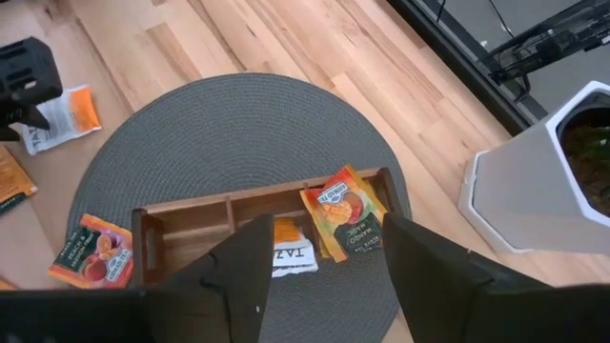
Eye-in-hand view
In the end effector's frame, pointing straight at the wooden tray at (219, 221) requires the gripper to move down.
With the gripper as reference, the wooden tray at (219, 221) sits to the left.
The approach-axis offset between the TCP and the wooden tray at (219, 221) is 19 centimetres.
